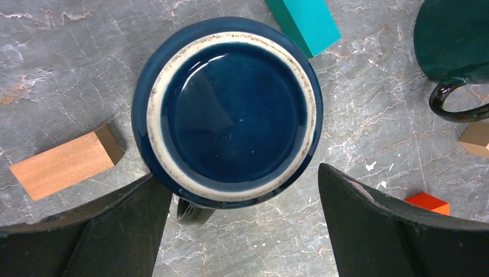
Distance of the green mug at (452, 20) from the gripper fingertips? 0.183 m.
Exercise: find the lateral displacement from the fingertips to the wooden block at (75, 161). Left 0.101 m.
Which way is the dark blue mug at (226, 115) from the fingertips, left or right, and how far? Left 0.007 m.
